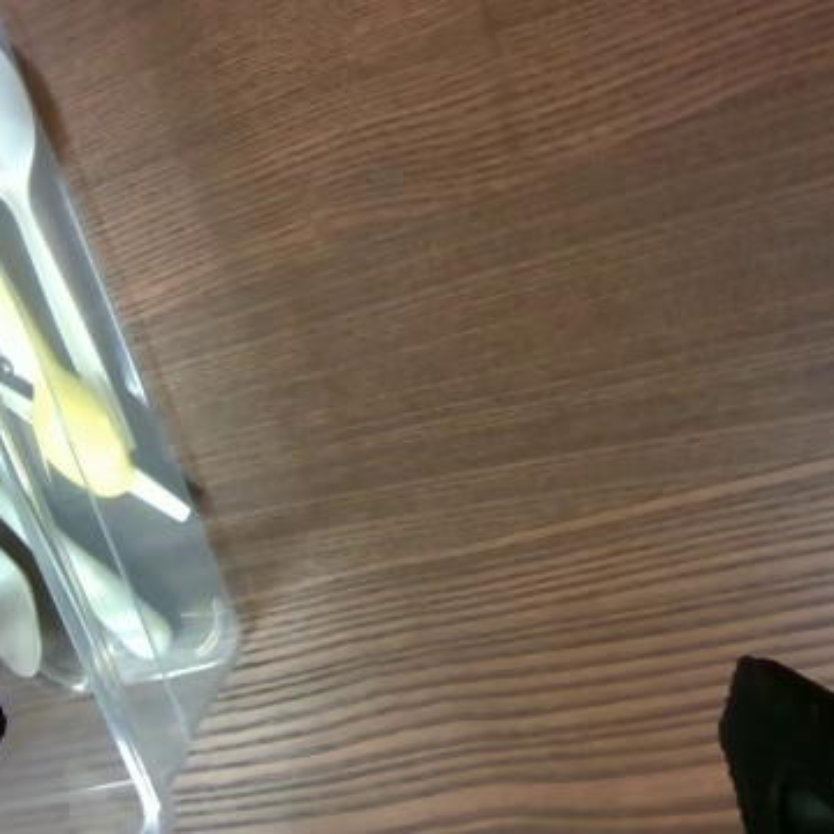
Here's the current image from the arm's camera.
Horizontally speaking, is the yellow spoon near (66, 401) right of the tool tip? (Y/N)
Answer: N
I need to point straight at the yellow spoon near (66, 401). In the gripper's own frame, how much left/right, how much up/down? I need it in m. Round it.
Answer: left: 0.11, then down: 0.04
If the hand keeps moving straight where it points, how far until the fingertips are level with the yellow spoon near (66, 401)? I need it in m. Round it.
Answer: 0.19
